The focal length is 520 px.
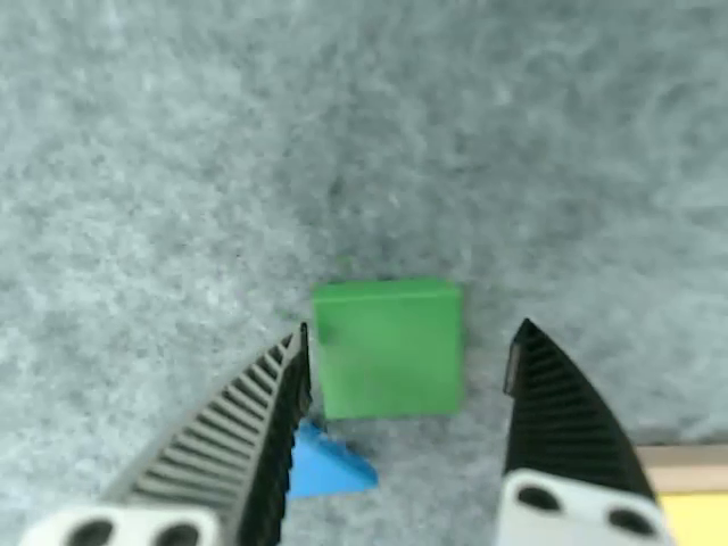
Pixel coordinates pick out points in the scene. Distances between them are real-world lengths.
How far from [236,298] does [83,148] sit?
50 mm

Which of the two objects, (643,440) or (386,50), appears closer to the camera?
(386,50)

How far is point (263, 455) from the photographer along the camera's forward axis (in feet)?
0.28

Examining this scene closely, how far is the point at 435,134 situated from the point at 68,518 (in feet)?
0.33

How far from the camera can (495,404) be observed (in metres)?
0.15

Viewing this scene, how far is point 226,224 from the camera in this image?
0.420 ft

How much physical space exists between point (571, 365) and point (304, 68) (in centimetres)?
8.4

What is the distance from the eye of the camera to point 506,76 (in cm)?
11.7

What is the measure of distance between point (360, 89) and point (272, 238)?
41 millimetres

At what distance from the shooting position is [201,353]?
0.462ft

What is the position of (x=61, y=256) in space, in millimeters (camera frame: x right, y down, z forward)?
(-73, -3, 130)

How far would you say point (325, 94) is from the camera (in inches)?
4.62

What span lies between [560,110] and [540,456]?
0.08m

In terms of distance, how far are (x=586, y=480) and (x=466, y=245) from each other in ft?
0.22

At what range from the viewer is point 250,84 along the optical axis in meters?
0.12

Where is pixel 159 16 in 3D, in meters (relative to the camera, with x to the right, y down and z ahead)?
(-0.042, -0.054, 0.112)

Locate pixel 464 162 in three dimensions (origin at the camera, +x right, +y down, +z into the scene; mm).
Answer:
(26, -25, 123)

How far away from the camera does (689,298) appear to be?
0.14 m

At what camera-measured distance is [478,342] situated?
14.1cm
